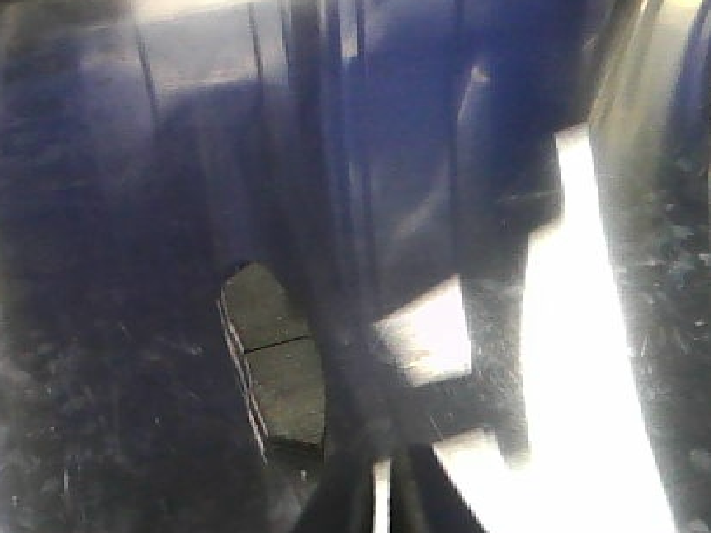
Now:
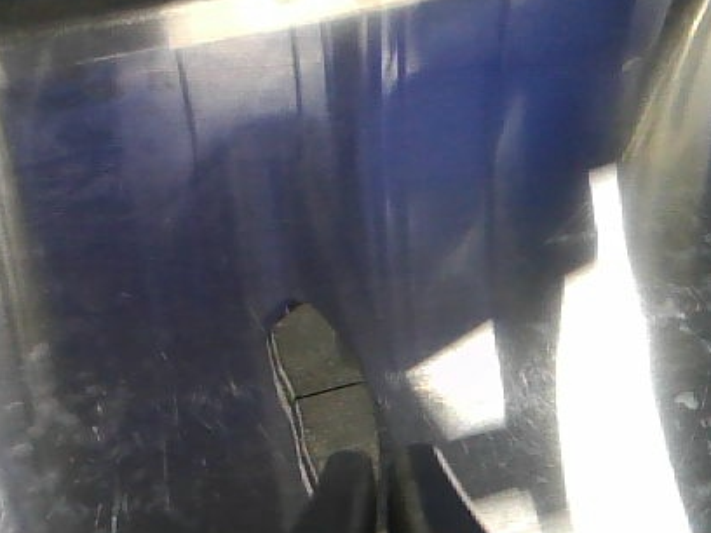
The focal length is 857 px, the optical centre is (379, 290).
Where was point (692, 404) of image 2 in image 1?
[632, 353]
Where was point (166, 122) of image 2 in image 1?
[119, 93]
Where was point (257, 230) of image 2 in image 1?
[209, 195]
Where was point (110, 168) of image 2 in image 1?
[63, 137]
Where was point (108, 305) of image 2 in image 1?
[61, 268]
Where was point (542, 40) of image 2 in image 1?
[493, 11]
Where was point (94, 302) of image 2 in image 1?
[48, 264]
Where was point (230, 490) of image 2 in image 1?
[181, 440]
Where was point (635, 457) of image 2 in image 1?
[576, 402]
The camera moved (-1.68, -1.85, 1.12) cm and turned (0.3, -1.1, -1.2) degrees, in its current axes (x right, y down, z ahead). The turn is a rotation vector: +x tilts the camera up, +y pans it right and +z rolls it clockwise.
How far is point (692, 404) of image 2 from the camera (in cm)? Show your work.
In image 1: (632, 353)
Lens distortion: small
With the camera's turn undone = (632, 353) rotated by (-0.3, 1.1, 1.2) degrees = (649, 363)
Disparity in x = 649 − 692 = -43 px
Pixels from centre = 649 − 379 = 270 px
Depth = (focal length × move right − pixels from centre × move ahead) / disparity = (857 × (-1.68) − 270 × 1.12) / (-43) = (-1439.76 − 302.4) / (-43) = -1742.16 / (-43) = 40.5 cm
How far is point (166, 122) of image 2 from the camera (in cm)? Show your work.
In image 1: (119, 93)
Lens distortion: small
With the camera's turn undone = (119, 93) rotated by (-0.3, 1.1, 1.2) degrees = (141, 94)
Disparity in y = 94 − 122 = -28 px
Pixels from centre = 94 − 290 = -196 px
Depth = (focal length × move down − pixels from centre × move ahead) / disparity = (857 × (-1.85) − (-196) × 1.12) / (-28) = (-1585.45 − (-219.52)) / (-28) = -1365.93 / (-28) = 48.8 cm
